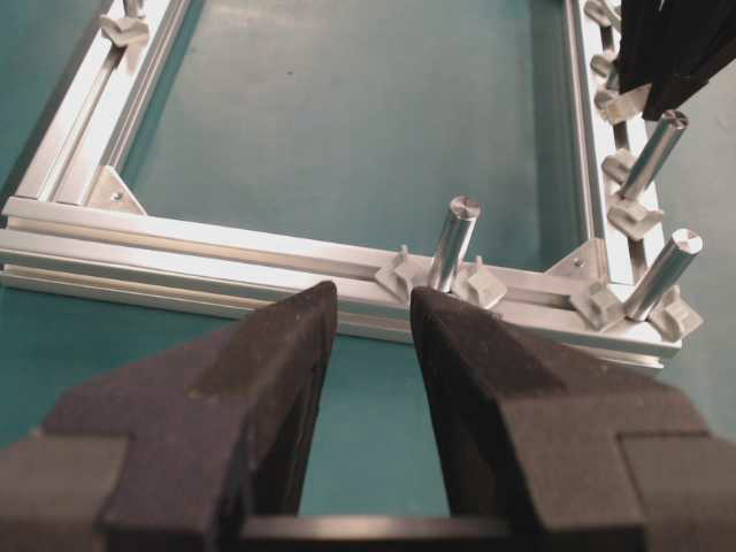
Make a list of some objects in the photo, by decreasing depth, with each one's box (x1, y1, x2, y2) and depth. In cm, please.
1. silver metal bracket: [590, 51, 616, 78], 41.5 cm
2. silver metal bracket: [100, 15, 150, 48], 39.0 cm
3. silver metal bracket: [601, 148, 636, 184], 37.1 cm
4. silver metal bracket: [607, 194, 665, 241], 35.5 cm
5. silver metal bracket: [545, 238, 607, 282], 35.0 cm
6. silver metal bracket: [86, 166, 147, 215], 34.6 cm
7. silver metal bracket: [451, 255, 508, 309], 32.7 cm
8. silver metal bracket: [569, 282, 626, 331], 32.5 cm
9. silver metal bracket: [374, 245, 428, 304], 32.4 cm
10. silver metal rod: [621, 110, 689, 200], 32.3 cm
11. silver metal bracket: [649, 285, 704, 342], 32.2 cm
12. aluminum profile frame: [0, 0, 682, 370], 32.1 cm
13. silver metal rod: [624, 229, 703, 321], 28.6 cm
14. silver metal rod: [428, 197, 481, 292], 28.6 cm

